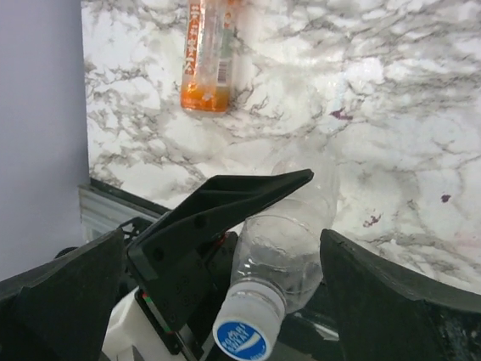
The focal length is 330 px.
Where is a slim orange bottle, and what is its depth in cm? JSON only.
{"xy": [211, 7], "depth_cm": 39.9}
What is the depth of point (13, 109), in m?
0.605
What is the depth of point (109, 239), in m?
0.133
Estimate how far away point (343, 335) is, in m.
0.118
